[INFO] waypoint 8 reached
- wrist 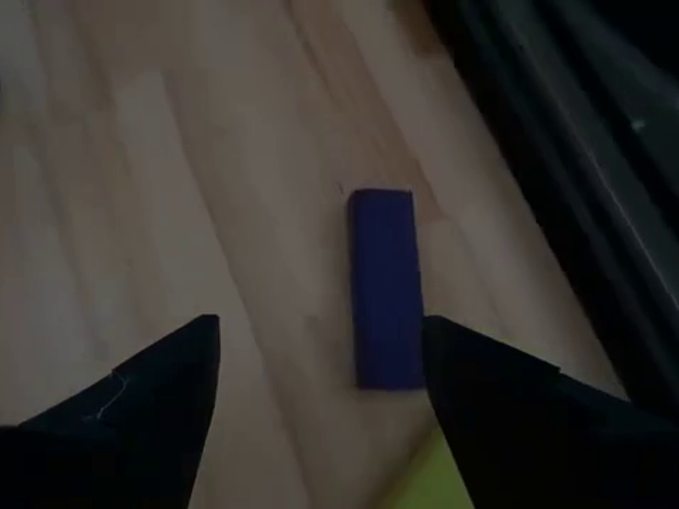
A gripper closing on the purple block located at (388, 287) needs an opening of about 25 mm.
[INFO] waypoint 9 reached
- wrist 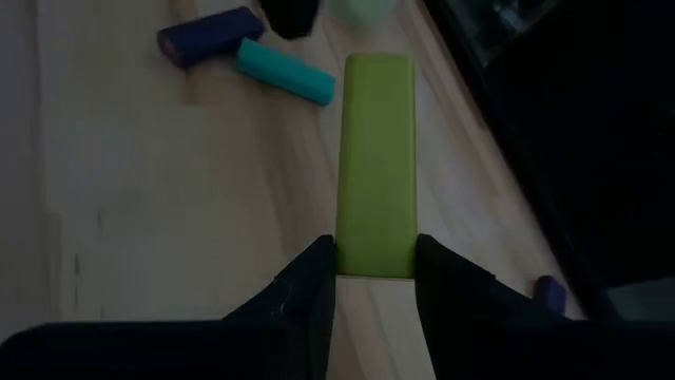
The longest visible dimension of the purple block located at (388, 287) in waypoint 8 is 76 mm.
